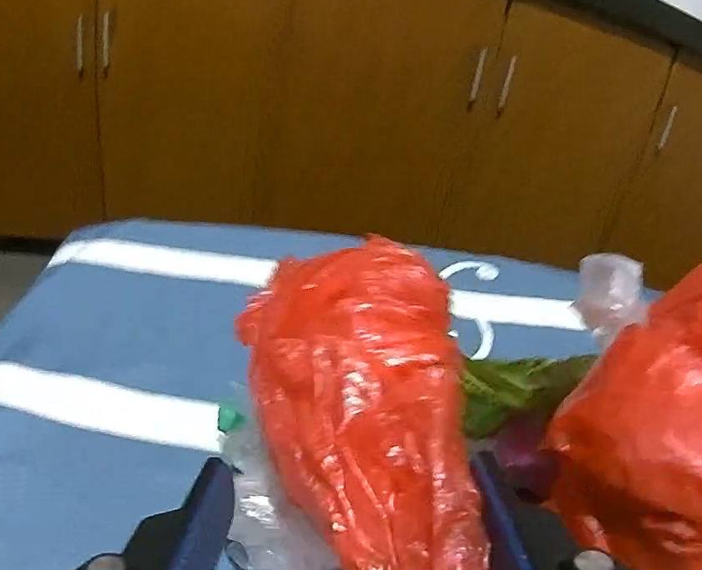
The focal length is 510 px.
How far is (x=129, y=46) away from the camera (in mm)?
841

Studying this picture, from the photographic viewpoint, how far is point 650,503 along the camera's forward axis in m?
0.09

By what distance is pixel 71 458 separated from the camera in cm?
20.3

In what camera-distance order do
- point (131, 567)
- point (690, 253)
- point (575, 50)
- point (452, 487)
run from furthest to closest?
point (690, 253) > point (575, 50) > point (452, 487) > point (131, 567)

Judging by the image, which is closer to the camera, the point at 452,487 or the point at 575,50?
the point at 452,487

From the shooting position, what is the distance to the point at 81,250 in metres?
0.34

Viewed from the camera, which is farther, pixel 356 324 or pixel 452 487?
pixel 356 324

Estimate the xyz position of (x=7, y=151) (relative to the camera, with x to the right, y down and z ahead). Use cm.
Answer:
(-76.7, -32.2, 94.1)

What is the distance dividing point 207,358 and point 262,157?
0.78 meters

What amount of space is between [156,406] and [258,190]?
83.5 centimetres

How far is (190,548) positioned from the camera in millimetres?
78

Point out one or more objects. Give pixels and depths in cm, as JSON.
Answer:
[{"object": "red bag", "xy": [369, 427], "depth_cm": 11.5}]

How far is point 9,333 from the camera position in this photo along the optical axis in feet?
0.85

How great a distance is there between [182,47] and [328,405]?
36.51 inches

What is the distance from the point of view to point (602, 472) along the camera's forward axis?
0.330 feet

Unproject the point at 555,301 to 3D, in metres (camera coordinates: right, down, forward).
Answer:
(0.152, 0.010, 0.361)

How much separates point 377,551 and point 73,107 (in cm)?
107.8

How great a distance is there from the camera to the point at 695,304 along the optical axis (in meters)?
0.11
